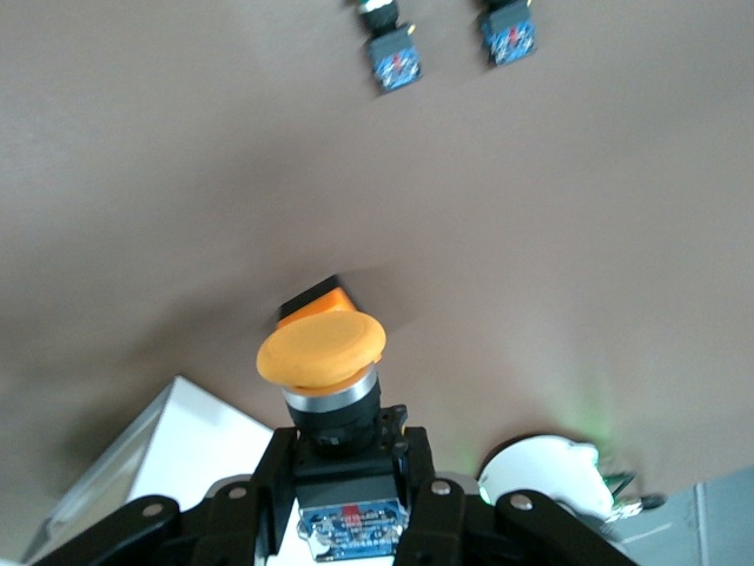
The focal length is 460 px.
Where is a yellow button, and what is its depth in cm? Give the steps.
Position in the image: (318, 350)
Opposite edges: (257, 366), (385, 334)
Size in pixels = sqrt((385 - 257)^2 + (366 - 334)^2) = 132 px
Physical size ≈ 4.0 cm
Distance from the camera = focal length * physical size / size in pixels = 460 * 4.0 / 132 = 13.9 cm
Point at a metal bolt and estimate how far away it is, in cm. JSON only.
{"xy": [520, 501], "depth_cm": 10.7}
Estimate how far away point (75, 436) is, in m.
0.533
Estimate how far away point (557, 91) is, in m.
0.408
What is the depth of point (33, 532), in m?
0.601
